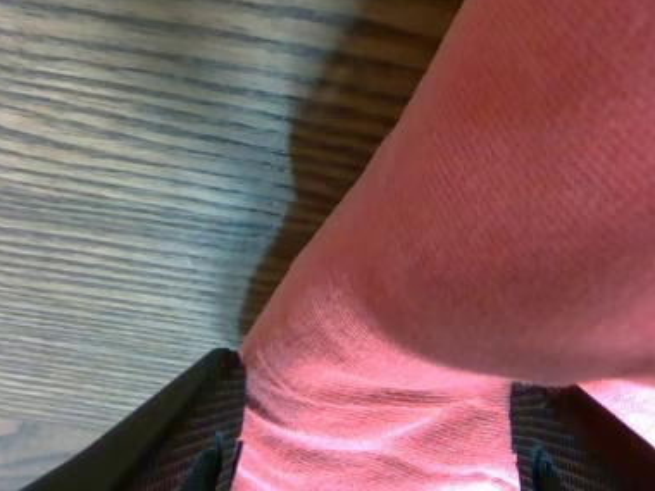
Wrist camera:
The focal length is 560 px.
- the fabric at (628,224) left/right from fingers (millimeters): right 35
